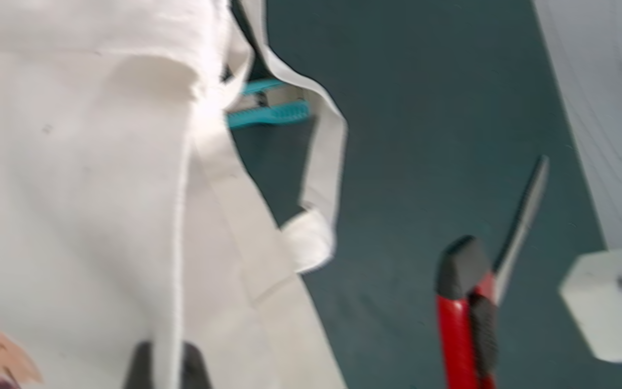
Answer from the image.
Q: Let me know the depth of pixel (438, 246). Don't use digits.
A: Fifty-one centimetres
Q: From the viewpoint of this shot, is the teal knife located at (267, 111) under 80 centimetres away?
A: Yes
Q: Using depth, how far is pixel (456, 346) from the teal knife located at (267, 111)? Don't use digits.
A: Seventeen centimetres
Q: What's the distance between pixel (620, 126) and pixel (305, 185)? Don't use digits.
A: Forty-nine centimetres
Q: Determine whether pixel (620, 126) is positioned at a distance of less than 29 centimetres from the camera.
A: No
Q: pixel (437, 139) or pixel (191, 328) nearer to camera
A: Pixel (191, 328)
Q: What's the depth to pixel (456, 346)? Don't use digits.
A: Thirty centimetres
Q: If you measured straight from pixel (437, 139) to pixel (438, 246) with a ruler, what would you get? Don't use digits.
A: Nine centimetres
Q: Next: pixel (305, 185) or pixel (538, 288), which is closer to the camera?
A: Pixel (305, 185)
